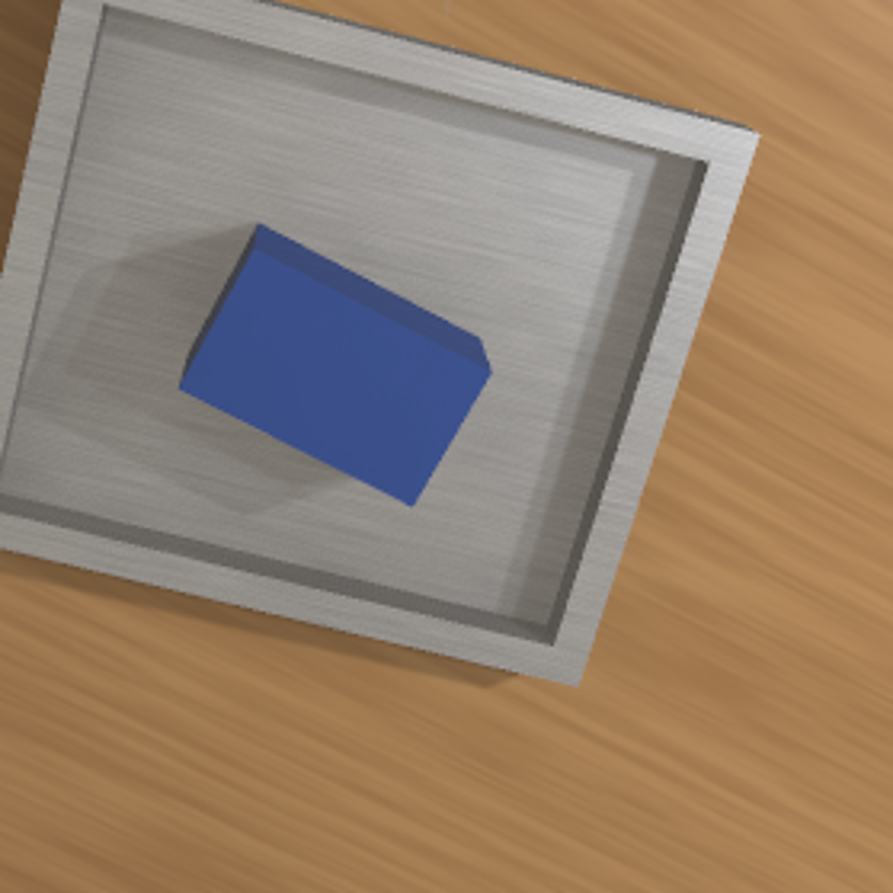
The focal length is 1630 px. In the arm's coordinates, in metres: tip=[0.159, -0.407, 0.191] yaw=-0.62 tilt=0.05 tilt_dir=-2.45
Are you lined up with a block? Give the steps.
Block: at (334, 366)
Going straight down, the gripper lands at: (369, 362)
Gap right in the picture ~ -0.006 m
Gap up in the picture ~ 0.000 m
Picture right, in the arm's axes = (cos(yaw), sin(yaw)) = (cos(-0.62), sin(-0.62)) = (0.814, -0.581)
Picture up, in the arm's axes = (-sin(yaw), cos(yaw)) = (0.581, 0.814)
Move = gap right * picture right + gap up * picture up = -0.006 * (0.814, -0.581) + 0.000 * (0.581, 0.814) = (-0.005, 0.003) m
New position = tip + move = (0.159, -0.407) + (-0.005, 0.003) = (0.154, -0.404) m
Length of the move = sqrt((-0.005)**2 + 0.003**2) = 0.006 m
Lined up (within 0.02 m)? 0.006 < 0.02, so yes
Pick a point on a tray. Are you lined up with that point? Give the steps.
Tray: at (398, 200)
Going straight down, the gripper lands at: (369, 362)
Gap right in the picture ~ 0.005 m
Gap up in the picture ~ 0.023 m
Picture right, in the arm's axes = (cos(yaw), sin(yaw)) = (cos(-0.62), sin(-0.62)) = (0.814, -0.581)
Picture up, in the arm's axes = (-sin(yaw), cos(yaw)) = (0.581, 0.814)
Move = gap right * picture right + gap up * picture up = 0.005 * (0.814, -0.581) + 0.023 * (0.581, 0.814) = (0.017, 0.016) m
New position = tip + move = (0.159, -0.407) + (0.017, 0.016) = (0.176, -0.391) m
Length of the move = sqrt(0.017**2 + 0.016**2) = 0.023 m
Lined up (within 0.02 m)? 0.023 >= 0.02, so no
